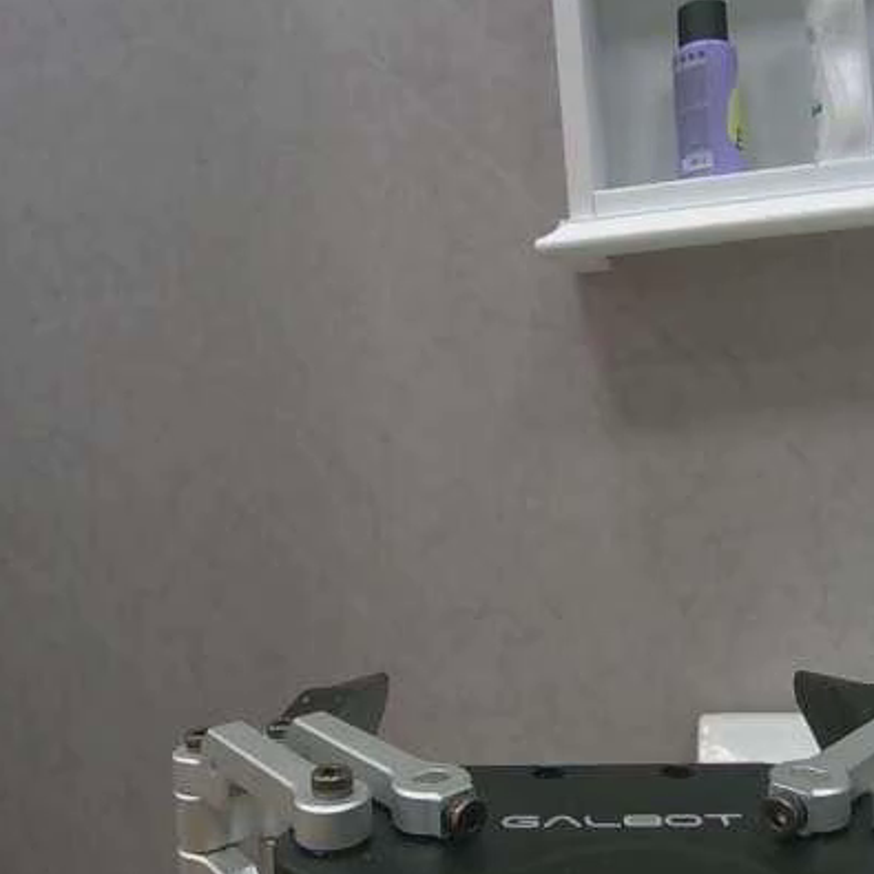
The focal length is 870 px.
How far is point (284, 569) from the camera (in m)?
0.781
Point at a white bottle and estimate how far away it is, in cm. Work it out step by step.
Position in the image: (837, 25)
Edges: (812, 54), (867, 50)
Size in the image = √((867 - 812)² + (54 - 50)²) = 55 px
Actual size ≈ 3.4 cm
Depth = focal length · actual size / size in the image = 870 · 3.4 / 55 = 53.8 cm
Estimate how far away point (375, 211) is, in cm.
71.4
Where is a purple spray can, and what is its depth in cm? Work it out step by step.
Position in the image: (704, 63)
Edges: (699, 1), (713, 173)
Size in the image = √((713 - 699)² + (173 - 1)²) = 173 px
Actual size ≈ 11.6 cm
Depth = focal length · actual size / size in the image = 870 · 11.6 / 173 = 58.3 cm
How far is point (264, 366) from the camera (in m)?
0.755
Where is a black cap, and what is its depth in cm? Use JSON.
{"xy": [704, 14], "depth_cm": 57.9}
